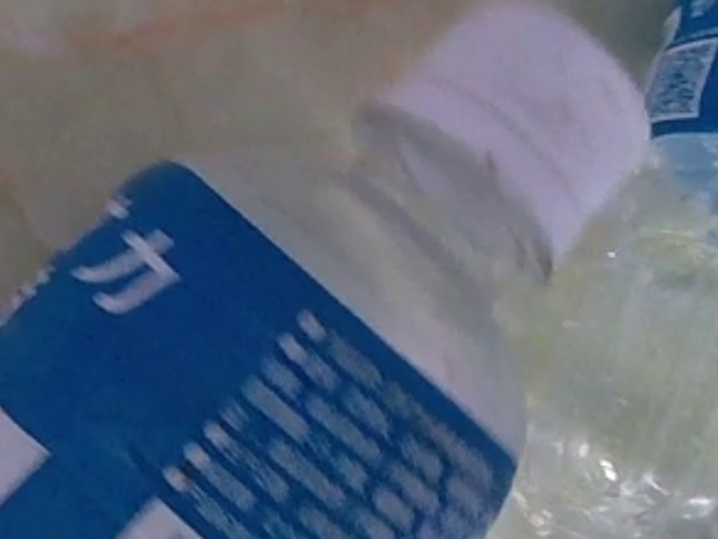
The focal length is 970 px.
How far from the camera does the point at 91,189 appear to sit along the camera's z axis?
14.2 cm

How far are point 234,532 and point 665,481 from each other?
123 mm

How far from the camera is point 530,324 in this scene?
17.5 cm

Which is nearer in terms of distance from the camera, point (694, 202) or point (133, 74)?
point (133, 74)

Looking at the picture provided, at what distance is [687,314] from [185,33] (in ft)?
0.348

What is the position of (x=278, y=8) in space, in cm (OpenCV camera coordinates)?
(-1.3, -4.0, 15.1)

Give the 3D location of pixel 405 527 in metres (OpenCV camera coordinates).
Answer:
(0.005, 0.026, 0.098)

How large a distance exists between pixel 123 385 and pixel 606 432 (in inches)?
4.55

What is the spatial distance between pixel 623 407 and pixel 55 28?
120 millimetres

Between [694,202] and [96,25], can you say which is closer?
[96,25]

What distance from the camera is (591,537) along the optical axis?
0.607 feet

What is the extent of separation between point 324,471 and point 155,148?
0.229 ft

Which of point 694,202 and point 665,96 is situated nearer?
point 665,96

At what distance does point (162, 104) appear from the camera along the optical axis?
0.476ft

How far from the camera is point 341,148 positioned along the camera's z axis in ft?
0.516

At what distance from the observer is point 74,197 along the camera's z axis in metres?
0.141

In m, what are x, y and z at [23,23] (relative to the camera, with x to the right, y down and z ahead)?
(-0.048, -0.036, 0.136)

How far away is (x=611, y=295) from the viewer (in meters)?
0.181

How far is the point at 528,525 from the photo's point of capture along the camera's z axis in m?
0.179

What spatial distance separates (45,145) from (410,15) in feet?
0.204

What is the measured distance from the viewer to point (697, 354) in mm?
190
